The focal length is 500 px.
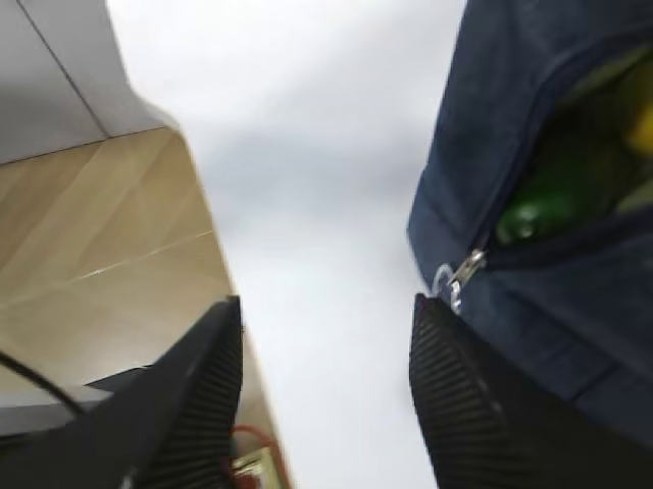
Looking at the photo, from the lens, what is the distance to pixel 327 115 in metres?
0.35

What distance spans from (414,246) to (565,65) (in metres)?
0.14

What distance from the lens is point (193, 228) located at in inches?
45.84

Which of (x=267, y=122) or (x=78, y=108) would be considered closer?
(x=267, y=122)

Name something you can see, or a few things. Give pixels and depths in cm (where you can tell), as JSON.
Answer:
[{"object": "cucumber", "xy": [525, 218], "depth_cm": 17.4}, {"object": "yellow lemon", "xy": [642, 126]}]

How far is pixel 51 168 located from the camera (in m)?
1.28

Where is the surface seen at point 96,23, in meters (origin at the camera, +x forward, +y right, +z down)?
(1.005, -0.463, -0.403)

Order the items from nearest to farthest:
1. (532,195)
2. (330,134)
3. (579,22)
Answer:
1. (579,22)
2. (532,195)
3. (330,134)

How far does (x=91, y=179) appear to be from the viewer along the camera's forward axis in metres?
1.25

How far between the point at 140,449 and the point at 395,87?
331 millimetres

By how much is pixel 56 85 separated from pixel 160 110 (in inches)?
36.09

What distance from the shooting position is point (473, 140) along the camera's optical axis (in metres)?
0.16

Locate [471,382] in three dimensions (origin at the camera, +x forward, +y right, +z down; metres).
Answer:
(0.081, 0.023, 0.025)

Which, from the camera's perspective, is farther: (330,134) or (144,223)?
(144,223)

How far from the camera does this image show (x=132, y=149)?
1288 millimetres

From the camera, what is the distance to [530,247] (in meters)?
0.17

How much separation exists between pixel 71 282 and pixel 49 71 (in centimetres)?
45.7

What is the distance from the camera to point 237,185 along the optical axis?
322 mm
